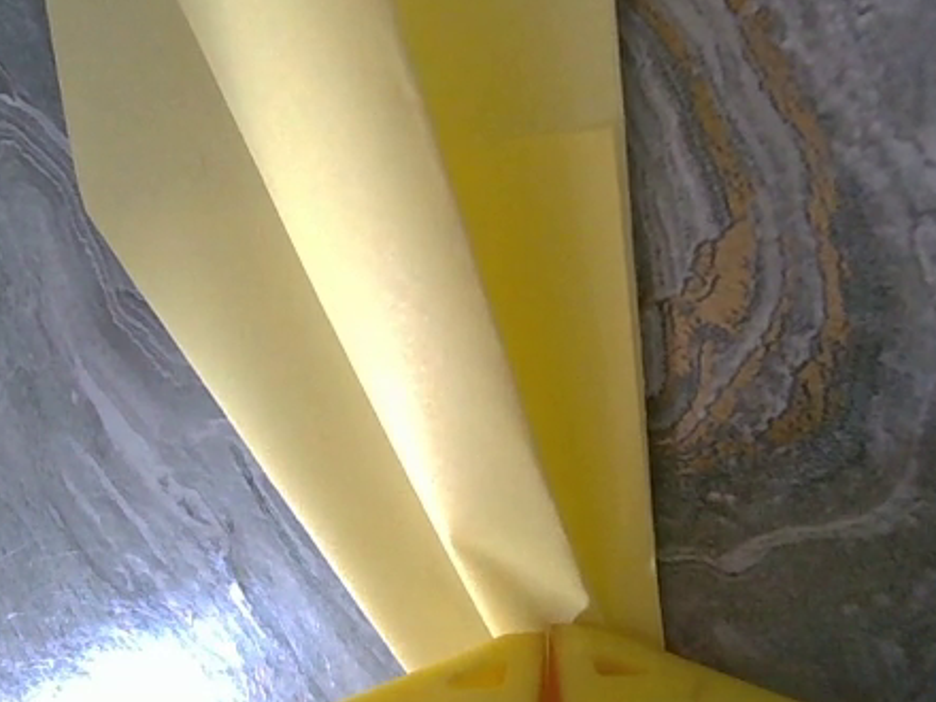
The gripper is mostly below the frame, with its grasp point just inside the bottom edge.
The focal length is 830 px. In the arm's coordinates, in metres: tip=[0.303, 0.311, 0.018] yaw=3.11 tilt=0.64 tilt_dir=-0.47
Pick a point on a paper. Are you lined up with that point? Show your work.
Paper: at (337, 60)
Going straight down, the gripper lands at: (564, 660)
Offset right in the image: about -0.020 m
Offset up in the image: about 0.066 m
Image right, in the arm's axes = (cos(yaw), sin(yaw)) = (cos(3.11), sin(3.11)) = (-1.000, 0.032)
Image up, in the arm's axes = (-sin(yaw), cos(yaw)) = (-0.032, -1.000)
Move = offset right * image right + offset up * image up = -0.020 * (-1.000, 0.032) + 0.066 * (-0.032, -1.000) = (0.018, -0.067) m
Target = tip + move = (0.303, 0.311) + (0.018, -0.067) = (0.321, 0.244) m
Length of the move = sqrt(0.018^2 + (-0.067)^2) = 0.069 m
Lined up (within 0.02 m)? 0.069 >= 0.02, so no
